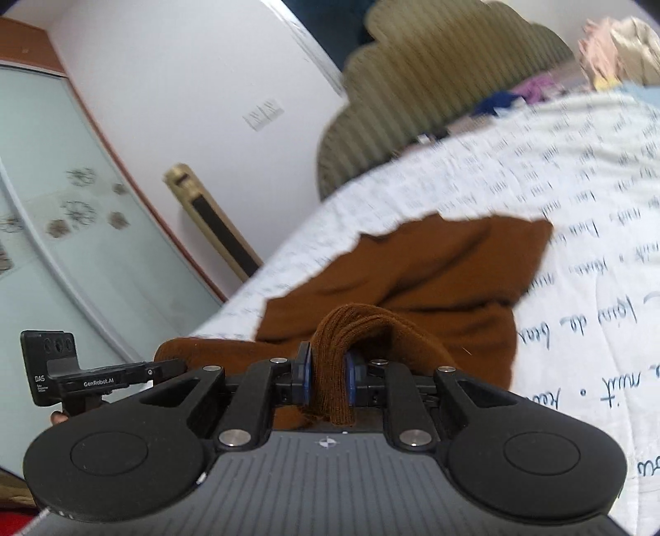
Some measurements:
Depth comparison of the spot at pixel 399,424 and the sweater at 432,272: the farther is the sweater at 432,272.
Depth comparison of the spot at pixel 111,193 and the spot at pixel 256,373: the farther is the spot at pixel 111,193.
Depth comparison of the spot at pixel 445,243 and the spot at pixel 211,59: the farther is the spot at pixel 211,59.
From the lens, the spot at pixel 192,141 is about 135.9 cm away.
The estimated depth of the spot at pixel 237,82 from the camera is 128.3 cm.
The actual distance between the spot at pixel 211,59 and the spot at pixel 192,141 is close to 46.2 cm.
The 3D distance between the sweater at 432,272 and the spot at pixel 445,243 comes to 7.3 cm.
